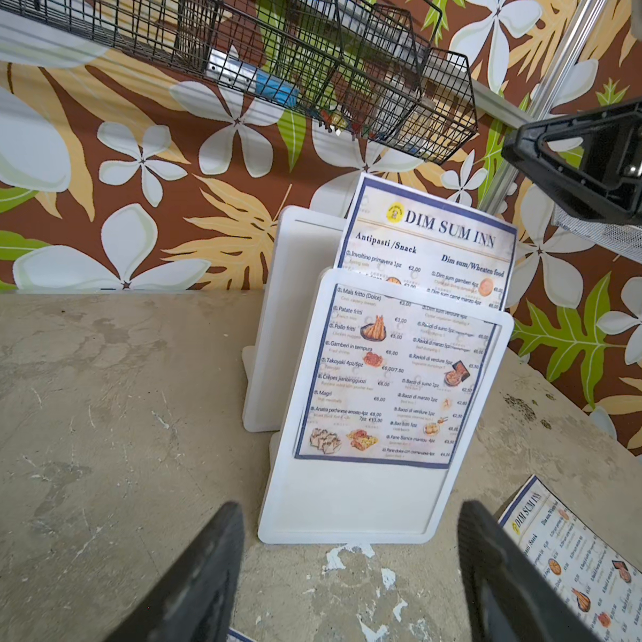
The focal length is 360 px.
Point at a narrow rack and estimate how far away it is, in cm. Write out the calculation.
Pixel: (345, 506)
Edge pixels: (354, 543), (420, 289)
Size in pixels = sqrt((420 - 354)^2 + (543 - 289)^2) = 262 px
Actual size ≈ 21.8 cm
Distance from the camera = focal length * actual size / size in pixels = 360 * 21.8 / 262 = 30.0 cm
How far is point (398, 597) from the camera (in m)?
0.30
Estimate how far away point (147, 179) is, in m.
0.46
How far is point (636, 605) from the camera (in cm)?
37.5
